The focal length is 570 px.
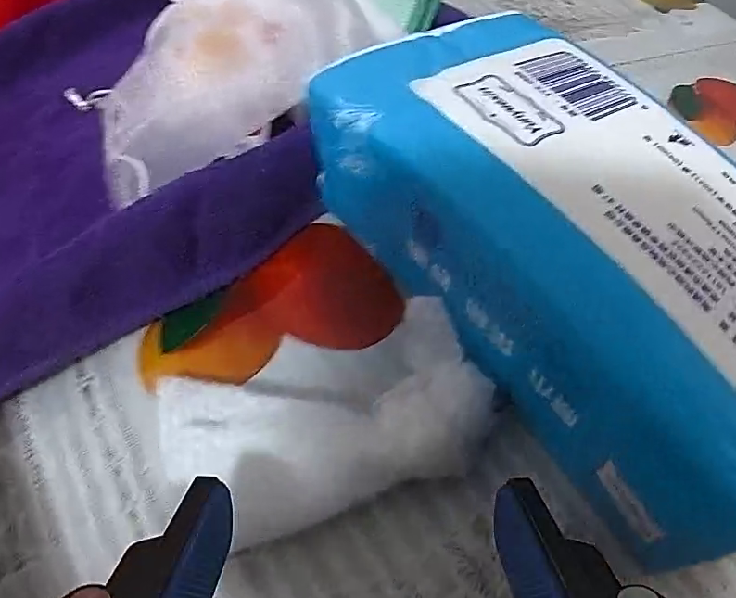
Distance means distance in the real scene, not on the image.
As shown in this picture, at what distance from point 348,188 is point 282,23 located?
0.07 m

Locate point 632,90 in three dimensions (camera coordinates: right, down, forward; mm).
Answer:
(78, -63, 149)

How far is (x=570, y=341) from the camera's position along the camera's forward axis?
109 millimetres

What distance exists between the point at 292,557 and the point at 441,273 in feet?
0.27

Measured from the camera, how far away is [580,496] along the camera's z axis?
137 millimetres

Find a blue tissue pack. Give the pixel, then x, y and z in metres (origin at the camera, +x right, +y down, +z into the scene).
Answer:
(568, 295), at (0.040, -0.001, 0.109)

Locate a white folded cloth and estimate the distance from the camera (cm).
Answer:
[336,415], 14.6 cm

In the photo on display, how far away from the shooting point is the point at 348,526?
0.446 ft

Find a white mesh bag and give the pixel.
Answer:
[225, 72]

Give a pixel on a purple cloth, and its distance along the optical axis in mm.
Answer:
(21, 184), 208 mm

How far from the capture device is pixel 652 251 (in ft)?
0.37

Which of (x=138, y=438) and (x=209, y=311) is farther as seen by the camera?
(x=209, y=311)

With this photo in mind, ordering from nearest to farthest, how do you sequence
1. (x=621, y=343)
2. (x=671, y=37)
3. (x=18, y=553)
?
(x=621, y=343) → (x=18, y=553) → (x=671, y=37)

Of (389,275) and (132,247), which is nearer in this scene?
(132,247)

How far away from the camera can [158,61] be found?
20.6 cm

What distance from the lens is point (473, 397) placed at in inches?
5.52

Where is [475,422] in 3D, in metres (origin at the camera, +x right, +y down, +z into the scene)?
(0.027, 0.031, 0.140)

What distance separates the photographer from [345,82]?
14.5 cm

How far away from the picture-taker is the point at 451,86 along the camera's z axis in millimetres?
142

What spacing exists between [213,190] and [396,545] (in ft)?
0.36

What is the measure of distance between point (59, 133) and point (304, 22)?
12.8cm
